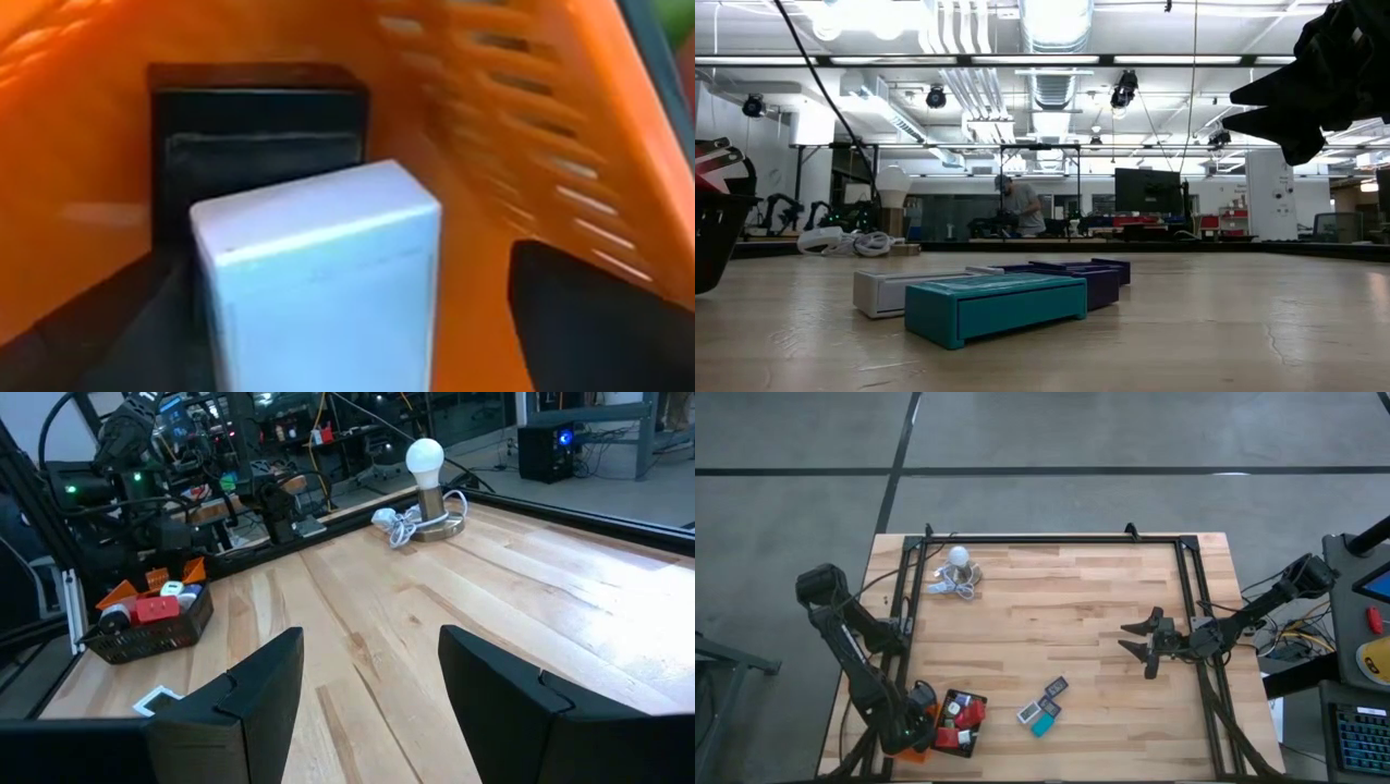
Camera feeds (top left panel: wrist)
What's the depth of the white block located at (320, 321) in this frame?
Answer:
0.099 m
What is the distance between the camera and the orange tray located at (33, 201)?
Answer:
0.118 m
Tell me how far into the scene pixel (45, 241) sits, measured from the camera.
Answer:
0.122 m
